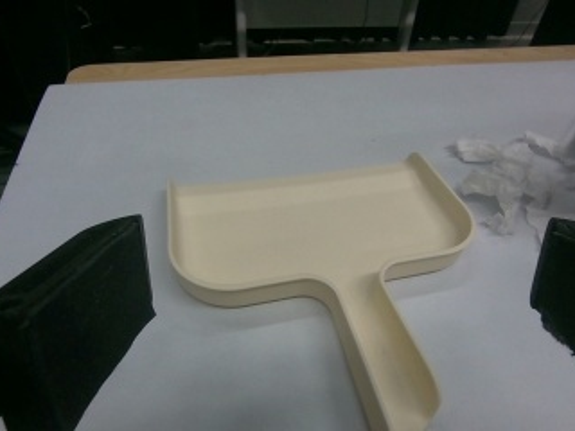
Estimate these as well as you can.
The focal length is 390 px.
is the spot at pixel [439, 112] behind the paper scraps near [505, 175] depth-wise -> Yes
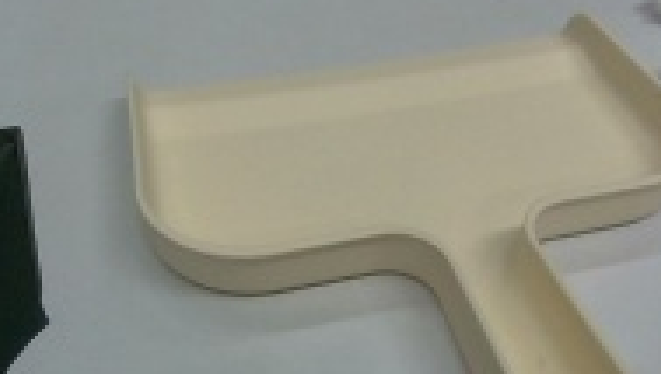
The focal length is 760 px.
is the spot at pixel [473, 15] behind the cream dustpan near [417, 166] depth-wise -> Yes
